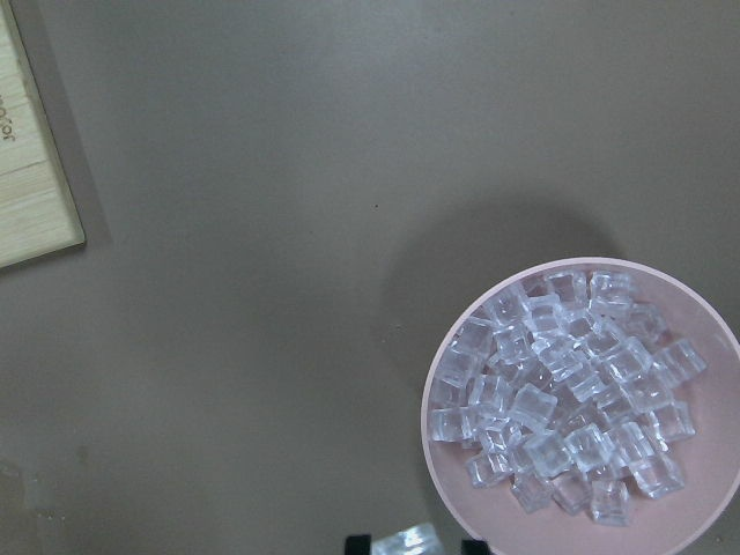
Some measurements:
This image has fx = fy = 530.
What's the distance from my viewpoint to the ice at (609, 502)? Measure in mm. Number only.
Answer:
362
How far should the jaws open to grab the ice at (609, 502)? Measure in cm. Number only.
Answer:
2.4
